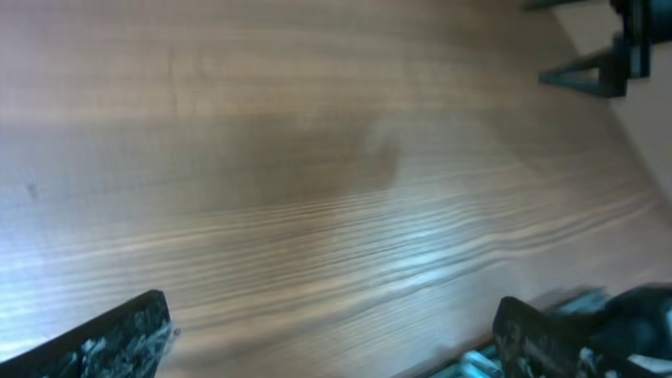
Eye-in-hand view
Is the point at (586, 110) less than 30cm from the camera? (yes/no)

No

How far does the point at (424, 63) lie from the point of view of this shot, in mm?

594mm

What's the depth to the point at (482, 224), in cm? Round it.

51cm

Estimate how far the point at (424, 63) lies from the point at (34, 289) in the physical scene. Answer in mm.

597mm

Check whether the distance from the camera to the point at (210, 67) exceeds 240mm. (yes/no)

Yes

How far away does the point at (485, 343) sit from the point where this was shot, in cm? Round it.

43cm

